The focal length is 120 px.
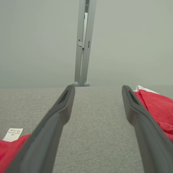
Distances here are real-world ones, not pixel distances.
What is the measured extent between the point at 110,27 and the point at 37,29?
389 mm

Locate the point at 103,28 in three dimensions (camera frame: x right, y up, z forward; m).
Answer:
(0.095, 0.326, 0.641)

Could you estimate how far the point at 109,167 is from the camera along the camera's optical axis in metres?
0.20

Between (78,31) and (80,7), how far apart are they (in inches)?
4.35

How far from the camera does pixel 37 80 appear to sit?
707 mm

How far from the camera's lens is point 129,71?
82.0cm

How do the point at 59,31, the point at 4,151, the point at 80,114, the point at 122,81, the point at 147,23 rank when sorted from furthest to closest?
the point at 122,81, the point at 147,23, the point at 59,31, the point at 80,114, the point at 4,151

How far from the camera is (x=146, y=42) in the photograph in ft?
2.43

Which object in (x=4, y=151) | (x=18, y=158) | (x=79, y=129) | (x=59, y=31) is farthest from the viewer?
(x=59, y=31)

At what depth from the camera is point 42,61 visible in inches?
25.99

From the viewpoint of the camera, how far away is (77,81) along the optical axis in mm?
772

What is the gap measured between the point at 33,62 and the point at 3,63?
0.474 ft

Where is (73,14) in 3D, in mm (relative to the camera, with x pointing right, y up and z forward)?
(-65, 366, 584)

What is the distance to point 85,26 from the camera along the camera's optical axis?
62.8 centimetres

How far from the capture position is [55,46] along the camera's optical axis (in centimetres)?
64.1

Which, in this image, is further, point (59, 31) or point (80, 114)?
point (59, 31)

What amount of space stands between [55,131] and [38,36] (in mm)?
639

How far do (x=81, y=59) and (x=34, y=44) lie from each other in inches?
10.31

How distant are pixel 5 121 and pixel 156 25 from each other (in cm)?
89.1

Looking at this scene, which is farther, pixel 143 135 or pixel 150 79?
pixel 150 79

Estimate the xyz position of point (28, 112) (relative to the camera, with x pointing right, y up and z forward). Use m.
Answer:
(-0.142, -0.063, 0.298)

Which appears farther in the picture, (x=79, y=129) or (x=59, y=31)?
(x=59, y=31)

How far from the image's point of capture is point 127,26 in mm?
665
